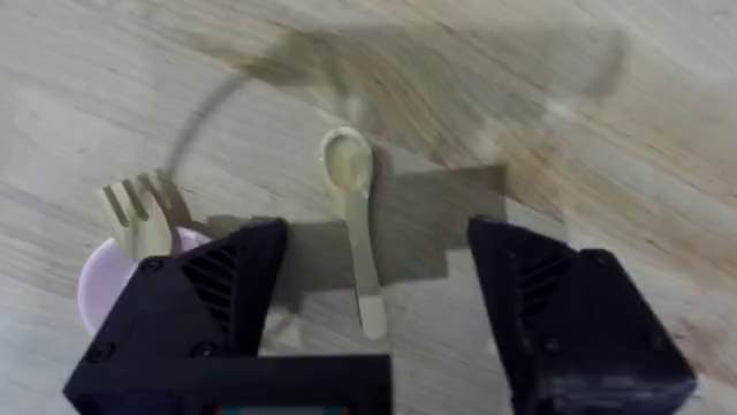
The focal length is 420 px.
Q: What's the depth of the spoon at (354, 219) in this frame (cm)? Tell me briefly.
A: In camera coordinates, the spoon at (354, 219) has a depth of 20.6 cm.
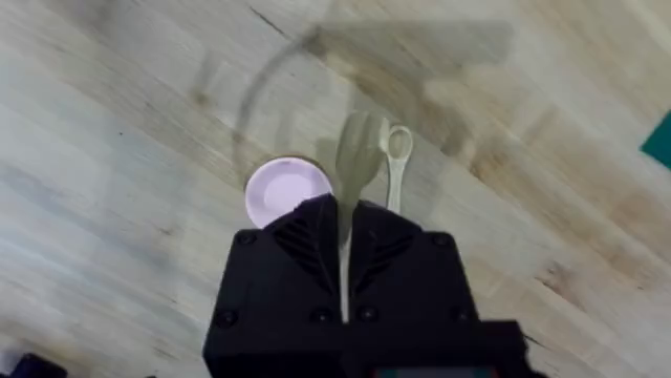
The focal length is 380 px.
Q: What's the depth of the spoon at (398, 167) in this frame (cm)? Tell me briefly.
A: In camera coordinates, the spoon at (398, 167) has a depth of 35.0 cm.
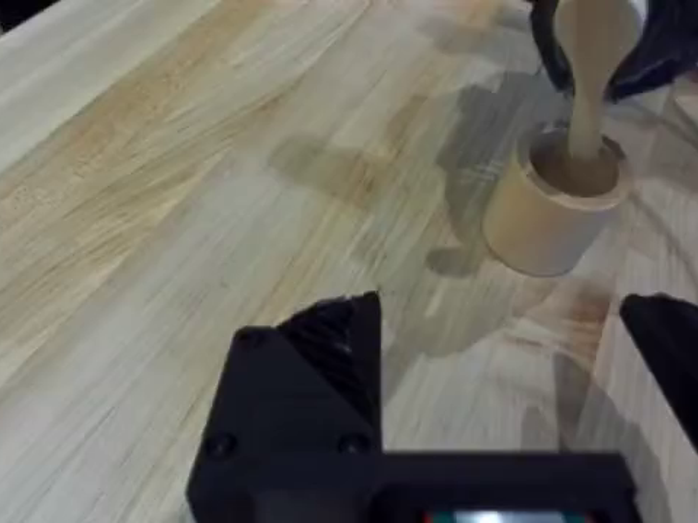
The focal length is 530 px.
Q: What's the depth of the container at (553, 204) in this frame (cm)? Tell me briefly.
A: In camera coordinates, the container at (553, 204) has a depth of 23.8 cm.
